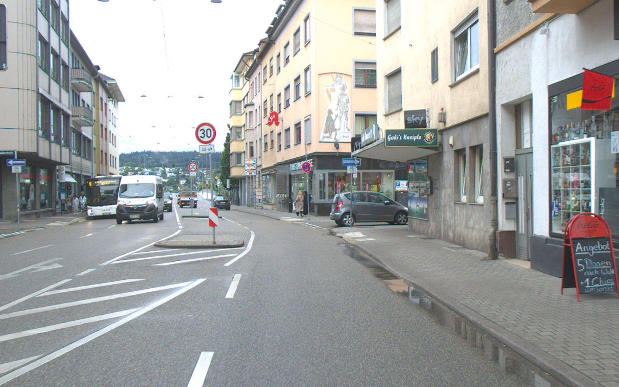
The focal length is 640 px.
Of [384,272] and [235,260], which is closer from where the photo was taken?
[384,272]

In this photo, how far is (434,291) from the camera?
9.90 metres

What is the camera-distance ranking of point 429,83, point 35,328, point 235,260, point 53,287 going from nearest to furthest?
point 35,328 < point 53,287 < point 235,260 < point 429,83

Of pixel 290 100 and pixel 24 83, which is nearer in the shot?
pixel 24 83

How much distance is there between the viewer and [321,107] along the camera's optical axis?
39768mm

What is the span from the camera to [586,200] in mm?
10038

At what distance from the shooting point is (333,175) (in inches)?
1628

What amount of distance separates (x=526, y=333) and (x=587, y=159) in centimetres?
426

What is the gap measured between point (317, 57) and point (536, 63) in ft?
94.2

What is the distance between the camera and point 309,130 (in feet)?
137

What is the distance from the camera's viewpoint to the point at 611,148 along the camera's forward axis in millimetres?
9571

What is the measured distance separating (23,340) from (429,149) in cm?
1397

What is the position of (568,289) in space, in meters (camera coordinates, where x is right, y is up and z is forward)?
(3.86, -1.37, 9.36)

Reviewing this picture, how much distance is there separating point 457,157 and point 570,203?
708cm

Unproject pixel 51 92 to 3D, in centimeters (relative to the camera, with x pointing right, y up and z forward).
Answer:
(-1539, 576, 3866)

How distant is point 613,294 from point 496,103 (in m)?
6.76

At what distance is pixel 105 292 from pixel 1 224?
2723 centimetres

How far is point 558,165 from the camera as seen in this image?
11.0 metres

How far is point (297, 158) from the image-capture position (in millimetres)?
46024

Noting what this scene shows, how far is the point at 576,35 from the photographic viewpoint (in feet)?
33.7

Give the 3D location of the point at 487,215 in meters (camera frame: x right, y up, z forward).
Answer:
(4.21, -0.49, 14.94)

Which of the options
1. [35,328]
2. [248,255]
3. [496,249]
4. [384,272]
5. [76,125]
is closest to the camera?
[35,328]

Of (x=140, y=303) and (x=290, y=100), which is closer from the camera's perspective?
(x=140, y=303)
